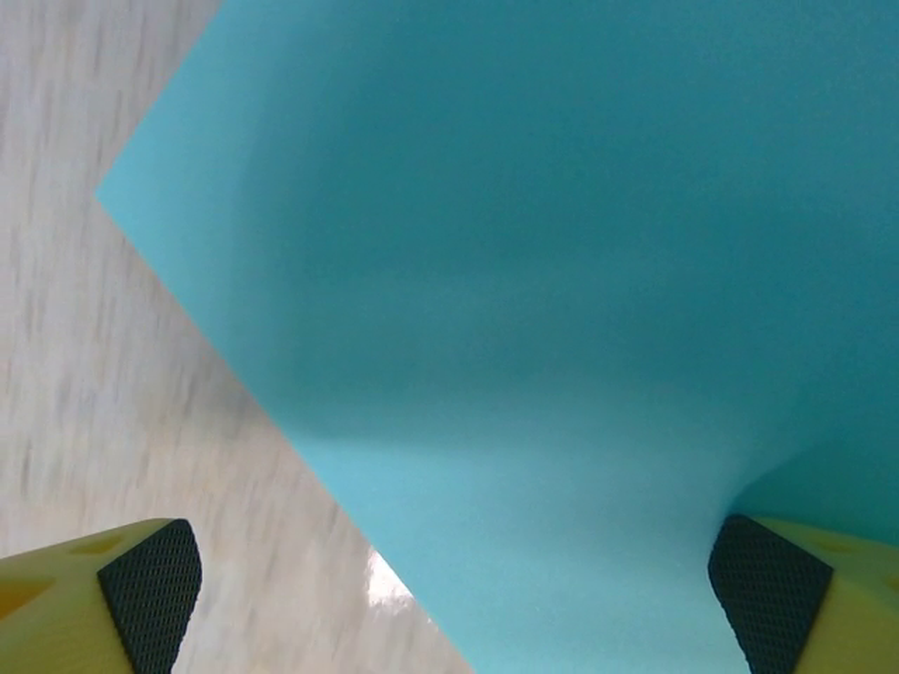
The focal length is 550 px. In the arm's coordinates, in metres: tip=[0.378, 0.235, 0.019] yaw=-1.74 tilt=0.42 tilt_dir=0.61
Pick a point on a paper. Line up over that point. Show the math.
Paper: at (544, 267)
Where the gripper would land: (477, 515)
Offset right in the picture ≈ 0.011 m
Offset up in the picture ≈ 0.047 m
Picture right, in the arm's axes = (cos(yaw), sin(yaw)) = (cos(-1.74), sin(-1.74)) = (-0.168, -0.986)
Picture up, in the arm's axes = (-sin(yaw), cos(yaw)) = (0.986, -0.168)
Move = offset right * picture right + offset up * picture up = 0.011 * (-0.168, -0.986) + 0.047 * (0.986, -0.168) = (0.044, -0.019) m
Target = tip + move = (0.378, 0.235) + (0.044, -0.019) = (0.422, 0.216) m
Length of the move = sqrt(0.044^2 + (-0.019)^2) = 0.048 m
Lined up before the move (within 0.02 m)? 0.048 >= 0.02, so no
